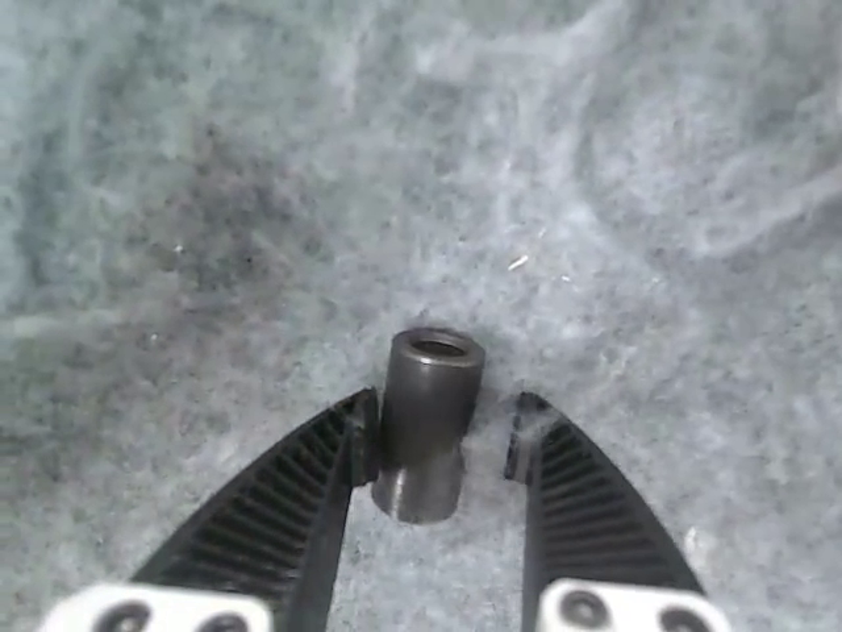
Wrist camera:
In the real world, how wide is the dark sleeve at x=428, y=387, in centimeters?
1.7 centimeters.
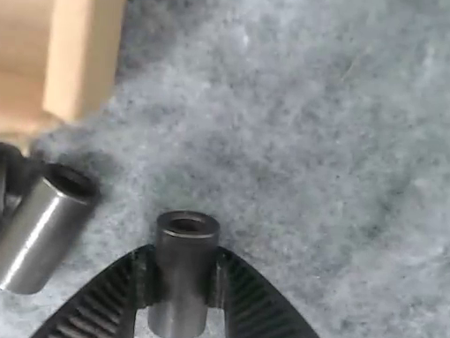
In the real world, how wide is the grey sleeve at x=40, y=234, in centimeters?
1.7 centimeters.
